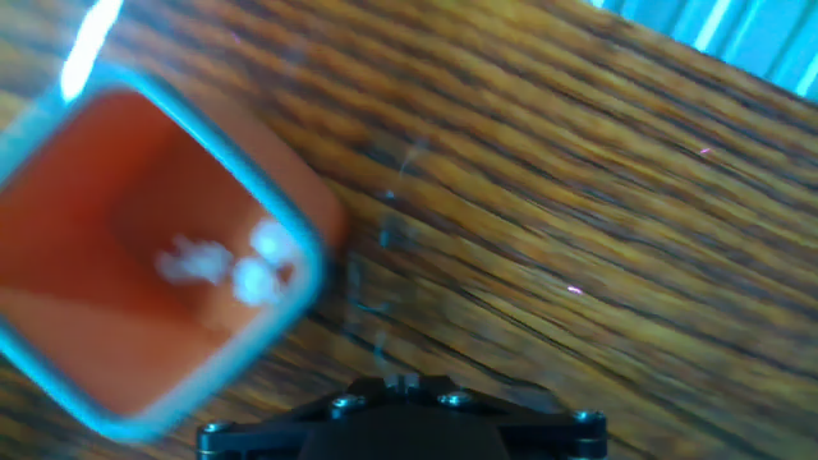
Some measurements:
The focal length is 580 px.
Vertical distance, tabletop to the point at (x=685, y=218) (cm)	0.0
